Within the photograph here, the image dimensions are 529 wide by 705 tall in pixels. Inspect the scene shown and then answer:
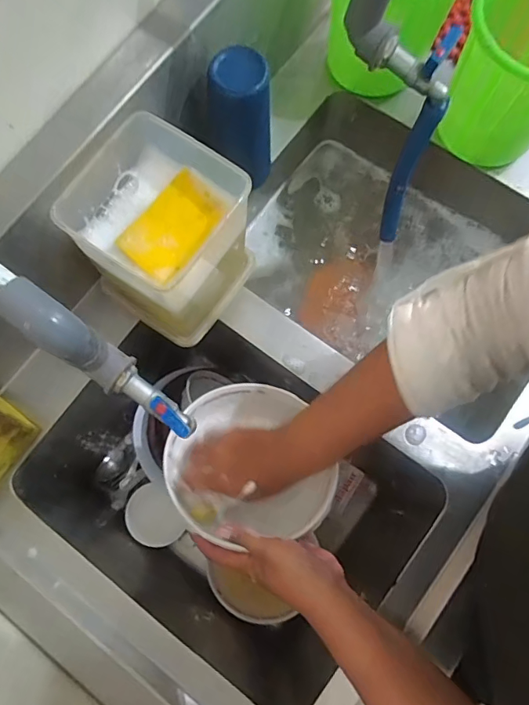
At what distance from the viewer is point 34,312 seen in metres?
0.24

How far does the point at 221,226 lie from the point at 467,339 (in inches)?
9.16

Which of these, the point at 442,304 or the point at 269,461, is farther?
the point at 269,461

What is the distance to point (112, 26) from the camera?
0.42 metres

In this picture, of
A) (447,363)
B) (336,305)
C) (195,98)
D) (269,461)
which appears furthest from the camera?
(336,305)

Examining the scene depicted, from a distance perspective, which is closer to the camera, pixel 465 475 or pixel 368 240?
pixel 465 475

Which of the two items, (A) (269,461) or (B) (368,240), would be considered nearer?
(A) (269,461)

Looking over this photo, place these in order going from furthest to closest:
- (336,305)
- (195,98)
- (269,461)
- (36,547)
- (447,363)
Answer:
1. (336,305)
2. (195,98)
3. (36,547)
4. (269,461)
5. (447,363)

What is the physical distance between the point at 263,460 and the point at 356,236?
422mm

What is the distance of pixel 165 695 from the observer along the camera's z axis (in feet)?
1.38

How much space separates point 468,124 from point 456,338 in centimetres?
35.0

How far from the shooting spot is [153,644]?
0.44 metres

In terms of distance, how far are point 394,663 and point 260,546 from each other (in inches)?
5.18

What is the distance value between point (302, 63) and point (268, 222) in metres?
0.22

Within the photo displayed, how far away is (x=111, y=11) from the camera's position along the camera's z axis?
40.9cm

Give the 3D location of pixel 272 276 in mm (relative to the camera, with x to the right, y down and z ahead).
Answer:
(10, -107, 664)

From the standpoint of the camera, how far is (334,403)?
0.41 m

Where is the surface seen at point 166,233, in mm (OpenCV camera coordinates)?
(-98, -117, 448)

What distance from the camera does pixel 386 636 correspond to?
0.34 metres

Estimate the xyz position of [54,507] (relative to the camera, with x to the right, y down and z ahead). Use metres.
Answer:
(-0.263, 0.196, 0.528)

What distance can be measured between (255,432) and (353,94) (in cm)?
49.3

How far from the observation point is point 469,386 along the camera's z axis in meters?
0.35

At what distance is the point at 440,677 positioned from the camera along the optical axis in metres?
0.34
